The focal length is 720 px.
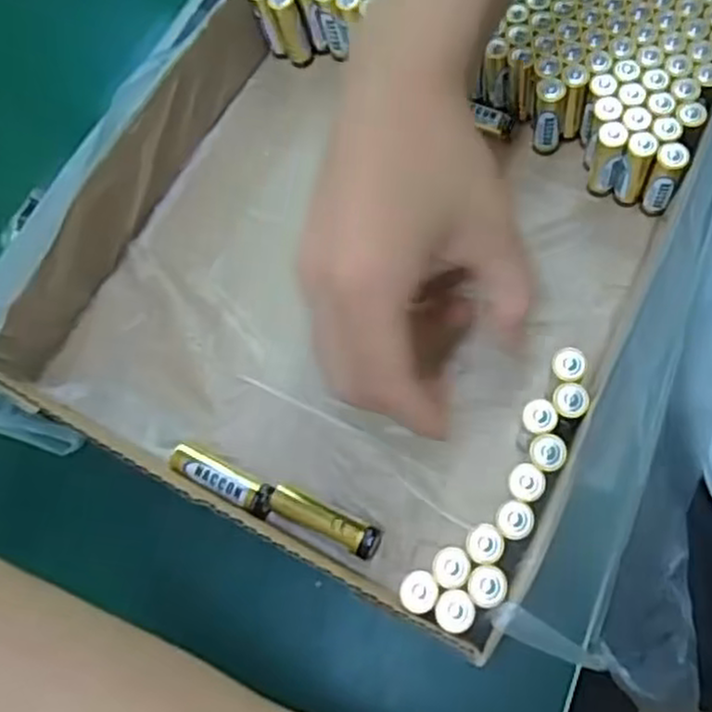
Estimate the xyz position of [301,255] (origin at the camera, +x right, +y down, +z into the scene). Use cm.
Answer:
(-2.0, -4.0, 27.7)

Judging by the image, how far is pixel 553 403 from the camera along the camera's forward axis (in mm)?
280

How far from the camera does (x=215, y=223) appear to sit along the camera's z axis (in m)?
0.386

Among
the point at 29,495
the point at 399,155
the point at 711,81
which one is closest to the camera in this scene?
the point at 399,155

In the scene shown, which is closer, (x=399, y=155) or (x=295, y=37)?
(x=399, y=155)

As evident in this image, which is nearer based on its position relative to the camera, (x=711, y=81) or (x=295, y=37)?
(x=711, y=81)

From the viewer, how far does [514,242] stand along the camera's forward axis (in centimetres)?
27.1

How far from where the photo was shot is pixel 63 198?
0.341 metres

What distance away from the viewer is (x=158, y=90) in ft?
1.193

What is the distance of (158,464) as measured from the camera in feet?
1.150

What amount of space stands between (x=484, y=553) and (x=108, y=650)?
0.130m

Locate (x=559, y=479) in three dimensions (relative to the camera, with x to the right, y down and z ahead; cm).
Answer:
(7.7, 4.5, 27.1)

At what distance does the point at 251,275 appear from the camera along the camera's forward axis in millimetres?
372

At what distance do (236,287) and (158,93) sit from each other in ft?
0.354

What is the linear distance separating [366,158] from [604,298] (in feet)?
0.470

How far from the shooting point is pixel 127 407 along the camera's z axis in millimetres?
362

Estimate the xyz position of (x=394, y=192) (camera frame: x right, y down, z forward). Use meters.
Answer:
(0.014, -0.061, 0.256)

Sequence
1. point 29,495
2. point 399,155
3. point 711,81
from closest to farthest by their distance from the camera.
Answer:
point 399,155 → point 711,81 → point 29,495

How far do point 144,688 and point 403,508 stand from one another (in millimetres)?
121

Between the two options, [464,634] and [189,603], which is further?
[189,603]

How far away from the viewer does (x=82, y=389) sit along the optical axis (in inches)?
14.50

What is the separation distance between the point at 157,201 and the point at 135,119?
0.053 meters

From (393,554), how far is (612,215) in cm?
18.7
